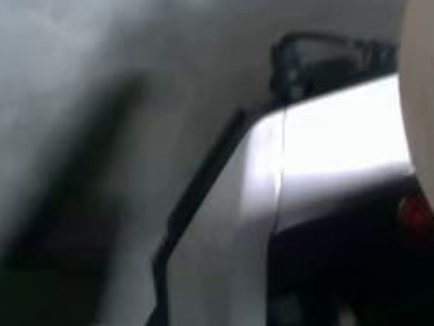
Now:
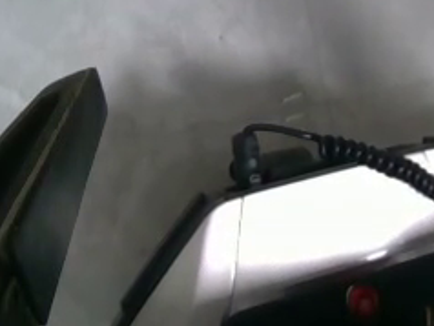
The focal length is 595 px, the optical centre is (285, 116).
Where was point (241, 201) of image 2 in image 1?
[282, 115]
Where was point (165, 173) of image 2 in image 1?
[206, 90]
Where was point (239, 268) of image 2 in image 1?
[285, 183]
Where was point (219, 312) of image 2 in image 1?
[266, 230]
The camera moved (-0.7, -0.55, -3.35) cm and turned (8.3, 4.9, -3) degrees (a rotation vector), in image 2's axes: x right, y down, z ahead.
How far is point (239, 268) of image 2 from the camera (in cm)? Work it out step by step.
Match in image 1: (285, 183)
Lens distortion: small
With the camera's turn undone = (285, 183) rotated by (-8.3, -4.9, 3) degrees = (227, 271)
Disparity in x = 227 − 239 = -12 px
Pixels from centre = 227 − 285 = -58 px
Depth = (focal length × move right − pixels from centre × move ahead) / disparity = (595 × (-0.7) − (-58) × (-3.35)) / (-12) = (-416.5 − 194.3) / (-12) = -610.8 / (-12) = 50.9 cm
